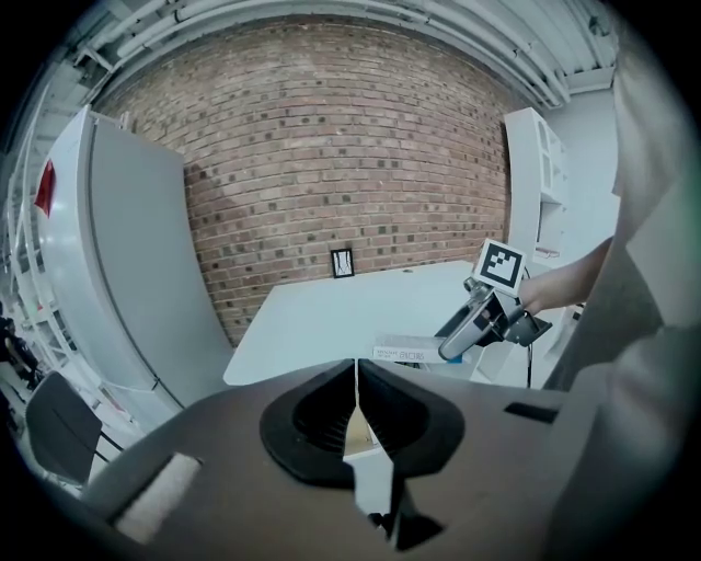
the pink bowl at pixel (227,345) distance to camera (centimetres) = no pink bowl in this image
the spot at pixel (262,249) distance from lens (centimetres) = 78.3
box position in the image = (406,353)
